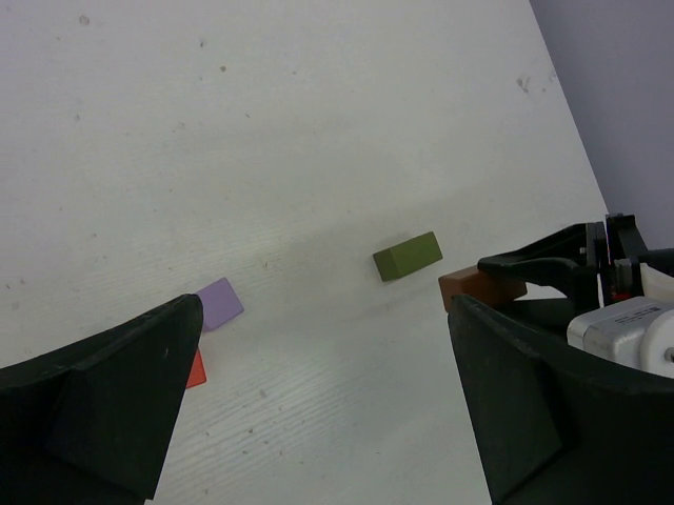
Determine if the end effector, advanced 9.6 centimetres along its pointing direction, would still be short of the green block near (408, 257).
yep
Determine if the end effector, advanced 5.6 centimetres along its pointing direction, would still be short of the brown block near (479, 287).
yep
For alignment with the brown block near (479, 287), what lateral step should the arm take (cm)?
About 12.0 centimetres right.
Compared with the jaws, is the green block near (408, 257) on the left or the right?
Easy: right.
